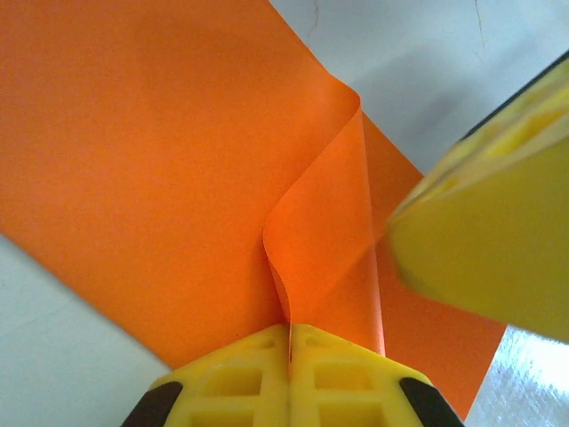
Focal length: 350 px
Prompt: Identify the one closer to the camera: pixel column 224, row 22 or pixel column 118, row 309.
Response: Pixel column 118, row 309

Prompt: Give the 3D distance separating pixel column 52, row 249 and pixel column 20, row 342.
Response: 19 millimeters

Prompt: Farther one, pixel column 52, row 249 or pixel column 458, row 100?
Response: Pixel column 458, row 100

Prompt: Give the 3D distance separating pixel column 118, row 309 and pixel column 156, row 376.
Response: 18 millimeters

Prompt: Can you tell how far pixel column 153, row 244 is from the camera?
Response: 85 millimeters

